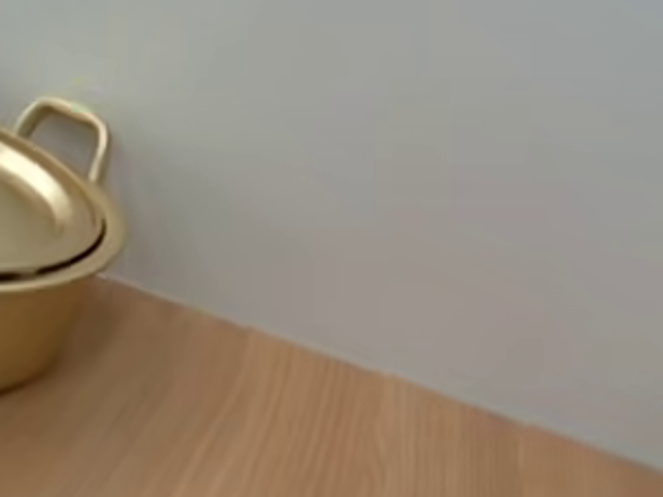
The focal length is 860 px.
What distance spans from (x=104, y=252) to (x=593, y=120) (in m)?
0.245

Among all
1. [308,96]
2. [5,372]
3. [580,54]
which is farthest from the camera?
[308,96]

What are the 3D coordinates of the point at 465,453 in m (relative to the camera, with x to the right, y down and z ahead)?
(0.073, 0.111, 0.452)

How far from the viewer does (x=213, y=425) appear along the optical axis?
0.410m

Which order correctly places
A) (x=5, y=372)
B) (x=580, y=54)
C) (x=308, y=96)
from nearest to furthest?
(x=5, y=372)
(x=580, y=54)
(x=308, y=96)

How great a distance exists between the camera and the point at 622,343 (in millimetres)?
473

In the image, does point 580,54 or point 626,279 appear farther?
point 626,279

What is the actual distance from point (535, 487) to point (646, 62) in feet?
0.736

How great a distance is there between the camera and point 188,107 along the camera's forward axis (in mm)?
464

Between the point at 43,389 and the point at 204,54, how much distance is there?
0.608 ft

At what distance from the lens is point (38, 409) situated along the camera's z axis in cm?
38.2

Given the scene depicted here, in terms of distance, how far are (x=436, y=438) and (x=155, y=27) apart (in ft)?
0.849

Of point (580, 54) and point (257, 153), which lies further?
point (257, 153)

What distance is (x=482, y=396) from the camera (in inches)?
19.68

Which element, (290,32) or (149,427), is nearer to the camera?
(149,427)

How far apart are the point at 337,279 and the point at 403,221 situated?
5.1 cm

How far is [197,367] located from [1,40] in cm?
19.8

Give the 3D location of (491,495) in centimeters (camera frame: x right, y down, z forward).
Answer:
(8.2, 12.6, 42.3)

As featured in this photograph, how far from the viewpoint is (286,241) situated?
0.484m

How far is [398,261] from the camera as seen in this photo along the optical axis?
1.567 feet

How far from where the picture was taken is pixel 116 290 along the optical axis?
497mm

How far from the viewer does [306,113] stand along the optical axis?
1.494ft

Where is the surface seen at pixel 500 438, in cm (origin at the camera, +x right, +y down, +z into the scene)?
(9.7, 10.9, 47.8)
